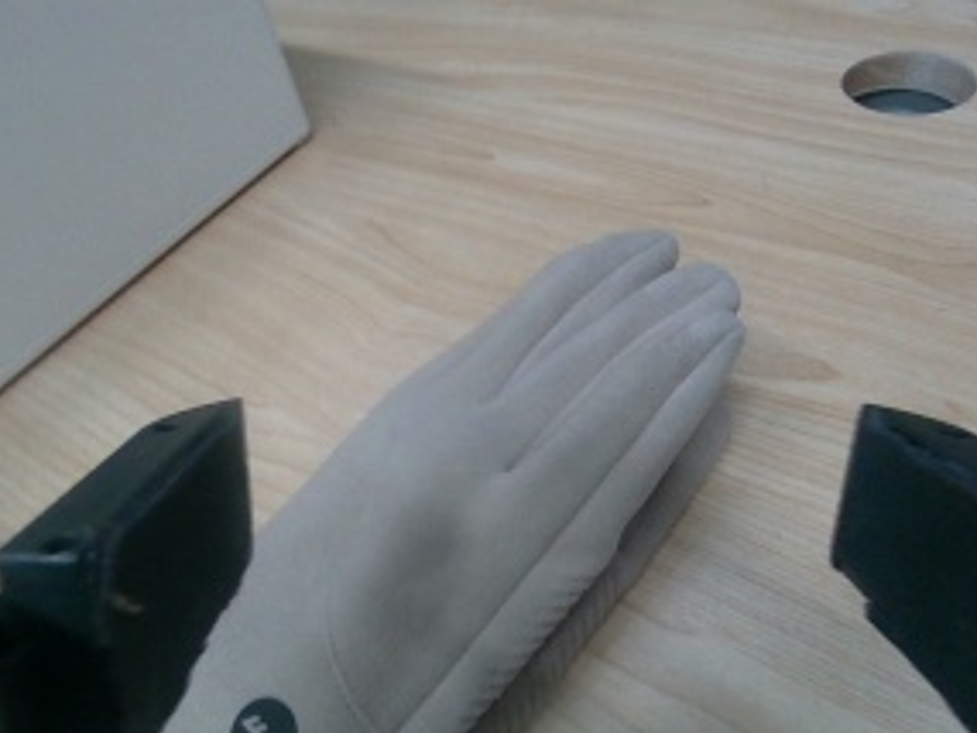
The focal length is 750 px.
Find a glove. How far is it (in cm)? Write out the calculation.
Location: (437, 549)
Edges: (330, 461), (547, 639)
Apparent size = √((547 − 330)² + (639 − 461)²) = 281 px
Real size ≈ 7.2 cm
Depth = focal length × real size ÷ apparent size = 750 × 7.2 ÷ 281 = 19.2 cm
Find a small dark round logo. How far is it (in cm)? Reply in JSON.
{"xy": [265, 727], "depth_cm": 16.2}
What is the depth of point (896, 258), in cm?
24.8
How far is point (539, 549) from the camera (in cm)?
17.7
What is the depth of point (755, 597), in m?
0.186
